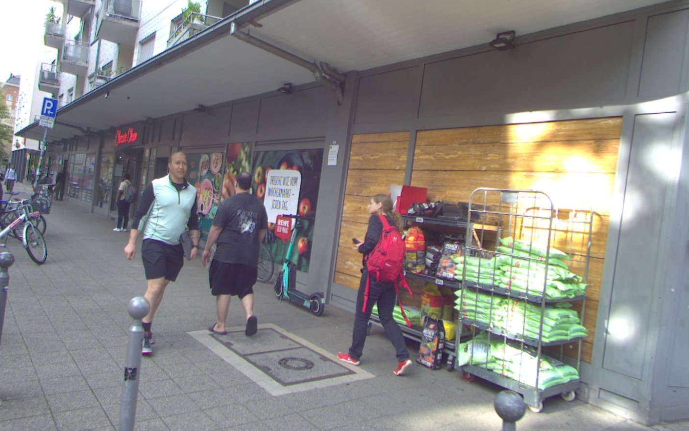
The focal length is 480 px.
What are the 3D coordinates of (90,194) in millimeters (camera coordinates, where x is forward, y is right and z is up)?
(20168, -11102, 871)

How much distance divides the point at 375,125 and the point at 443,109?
1.13 meters

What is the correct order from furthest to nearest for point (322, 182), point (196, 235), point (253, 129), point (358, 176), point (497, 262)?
point (253, 129), point (322, 182), point (358, 176), point (196, 235), point (497, 262)

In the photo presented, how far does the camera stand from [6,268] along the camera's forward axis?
23.3 feet

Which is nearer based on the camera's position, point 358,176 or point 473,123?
point 473,123

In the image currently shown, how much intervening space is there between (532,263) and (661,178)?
1238 millimetres

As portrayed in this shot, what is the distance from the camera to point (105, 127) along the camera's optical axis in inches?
720

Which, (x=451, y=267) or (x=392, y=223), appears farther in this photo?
(x=451, y=267)

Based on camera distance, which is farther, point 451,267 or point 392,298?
point 451,267

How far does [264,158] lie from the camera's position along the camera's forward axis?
9.12 meters

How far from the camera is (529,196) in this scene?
4.99 meters

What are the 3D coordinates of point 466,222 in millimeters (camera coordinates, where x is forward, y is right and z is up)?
(4827, 1180, -68)

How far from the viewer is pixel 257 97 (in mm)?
9493

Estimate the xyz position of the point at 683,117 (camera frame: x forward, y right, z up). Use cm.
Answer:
(412, 271, 76)

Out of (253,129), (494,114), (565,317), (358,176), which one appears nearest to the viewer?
(565,317)

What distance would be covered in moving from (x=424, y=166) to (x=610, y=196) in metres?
2.16

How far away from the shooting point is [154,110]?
42.6ft

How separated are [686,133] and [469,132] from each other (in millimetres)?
2052

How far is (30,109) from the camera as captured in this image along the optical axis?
41.9m

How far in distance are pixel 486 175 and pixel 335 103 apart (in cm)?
289

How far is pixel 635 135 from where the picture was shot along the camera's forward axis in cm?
434

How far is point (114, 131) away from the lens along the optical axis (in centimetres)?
1787

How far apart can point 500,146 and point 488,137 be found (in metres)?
0.20
